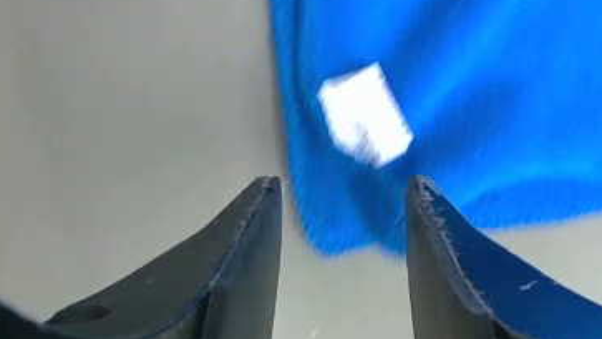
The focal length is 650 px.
Q1. How far should the jaws open to grab the white care tag at pixel (370, 132)?
A1. approximately 2.2 cm

